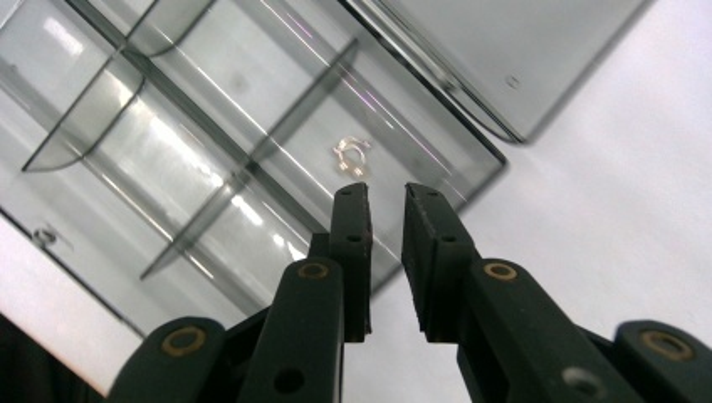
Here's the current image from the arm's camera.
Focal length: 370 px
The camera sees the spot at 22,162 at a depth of 16 centimeters.
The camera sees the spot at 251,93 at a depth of 15 centimeters.
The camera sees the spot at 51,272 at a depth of 16 centimeters.
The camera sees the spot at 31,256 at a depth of 16 centimeters.
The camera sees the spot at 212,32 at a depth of 14 centimeters.
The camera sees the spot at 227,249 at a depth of 16 centimeters.
